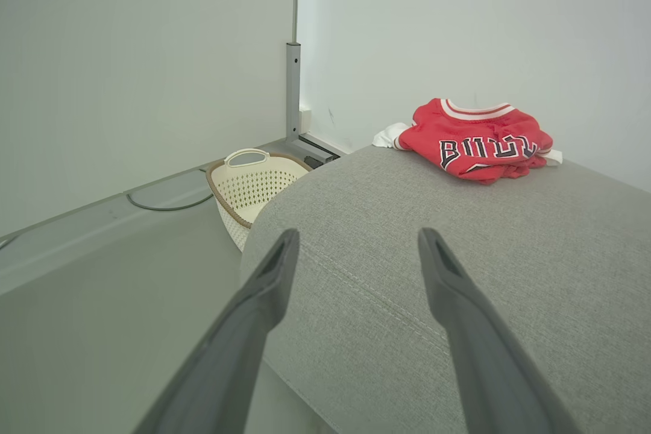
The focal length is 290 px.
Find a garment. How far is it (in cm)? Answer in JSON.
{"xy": [487, 143], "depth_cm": 36.9}
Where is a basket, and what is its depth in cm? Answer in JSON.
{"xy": [246, 184], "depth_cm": 79.4}
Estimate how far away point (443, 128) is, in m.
0.428
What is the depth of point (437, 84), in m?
0.769
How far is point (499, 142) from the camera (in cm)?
36.4
